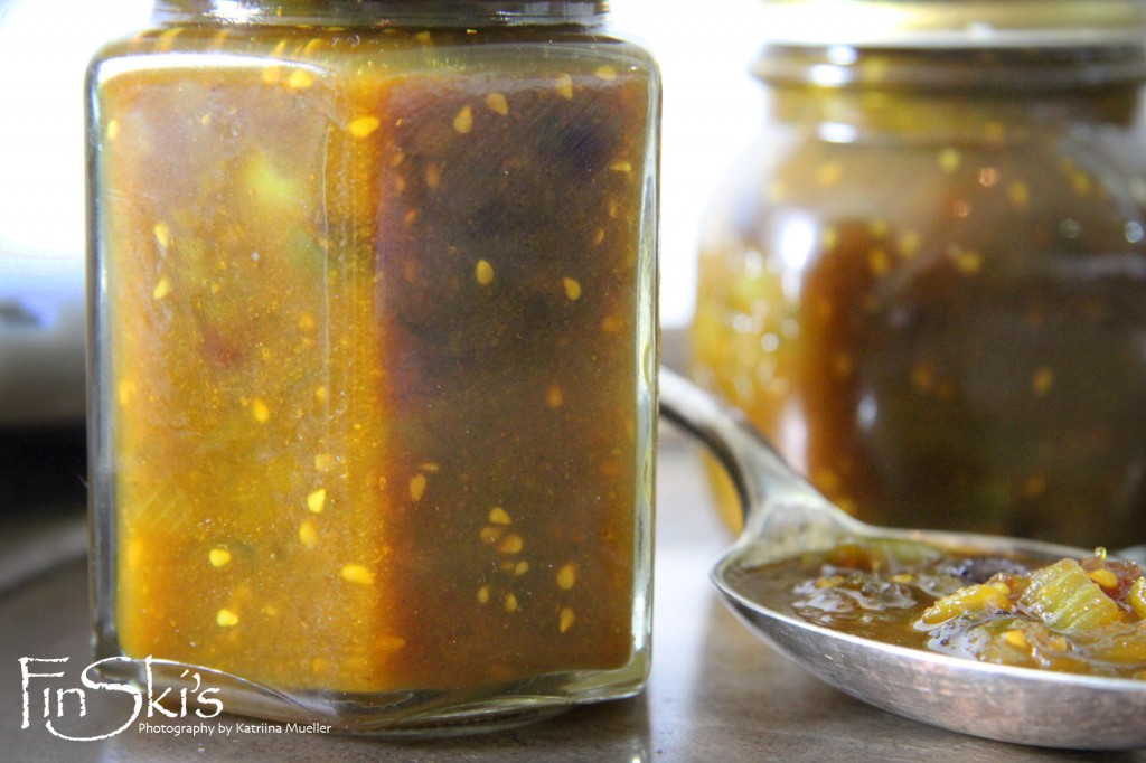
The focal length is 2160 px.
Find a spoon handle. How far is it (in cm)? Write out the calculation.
Position in the image: (732, 444)
Endpoints: (660, 376), (826, 504)
Apparent size = sqrt((826 - 660)^2 + (504 - 376)^2) = 210 px
Physical size ≈ 2.7 cm
Depth = focal length * physical size / apparent size = 2160 * 2.7 / 210 = 27.8 cm
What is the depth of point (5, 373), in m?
0.293
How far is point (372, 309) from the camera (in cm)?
21.2
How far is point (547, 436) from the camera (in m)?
0.221
